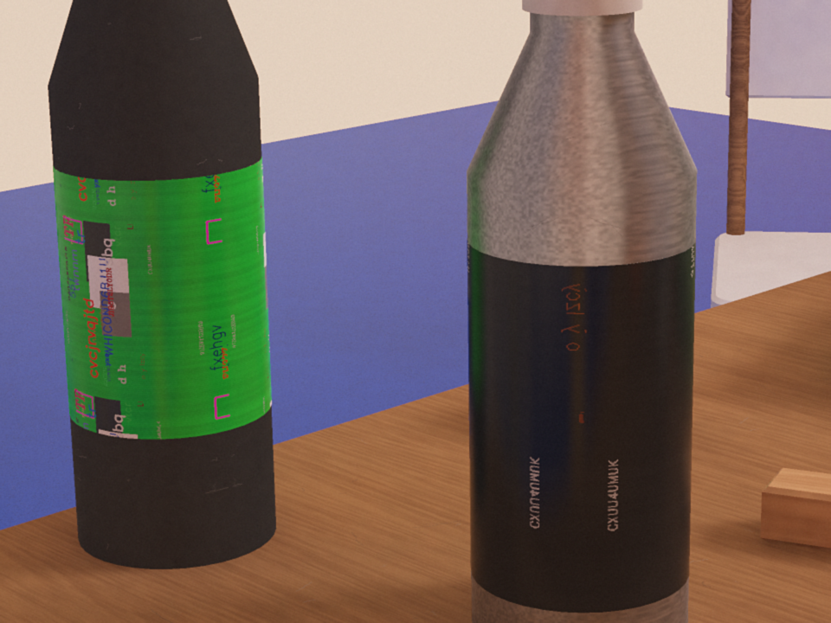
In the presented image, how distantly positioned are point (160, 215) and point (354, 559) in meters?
0.117

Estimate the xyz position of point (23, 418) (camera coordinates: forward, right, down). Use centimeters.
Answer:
(369.3, -72.2, 19.7)

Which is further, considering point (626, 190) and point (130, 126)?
point (130, 126)

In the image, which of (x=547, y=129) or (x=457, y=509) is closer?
(x=547, y=129)

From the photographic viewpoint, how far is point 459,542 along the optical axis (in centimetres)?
59.7

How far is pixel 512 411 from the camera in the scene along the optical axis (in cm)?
50.4

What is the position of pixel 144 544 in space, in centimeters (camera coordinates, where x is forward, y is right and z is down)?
(58.0, -7.9, 6.8)

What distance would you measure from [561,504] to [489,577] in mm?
33

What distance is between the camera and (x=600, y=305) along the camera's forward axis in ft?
1.605

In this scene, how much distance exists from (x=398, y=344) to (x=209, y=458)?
11.590 feet

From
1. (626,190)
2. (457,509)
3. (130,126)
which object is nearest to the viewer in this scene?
(626,190)

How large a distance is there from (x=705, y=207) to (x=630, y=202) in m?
4.864

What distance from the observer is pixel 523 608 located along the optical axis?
0.516 m

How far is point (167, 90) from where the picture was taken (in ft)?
1.790

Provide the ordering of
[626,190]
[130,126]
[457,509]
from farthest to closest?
[457,509], [130,126], [626,190]

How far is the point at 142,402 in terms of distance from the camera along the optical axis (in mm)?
568

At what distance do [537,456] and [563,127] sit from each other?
0.272 feet

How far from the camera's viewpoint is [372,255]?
484.3 cm

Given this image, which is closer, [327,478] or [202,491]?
[202,491]

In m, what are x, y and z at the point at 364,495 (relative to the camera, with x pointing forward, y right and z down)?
(0.637, -0.016, 0.058)

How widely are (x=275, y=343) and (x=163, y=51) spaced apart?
11.790 feet

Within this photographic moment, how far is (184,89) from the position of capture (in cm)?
54.7

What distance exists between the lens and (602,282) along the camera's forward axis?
48.8 cm
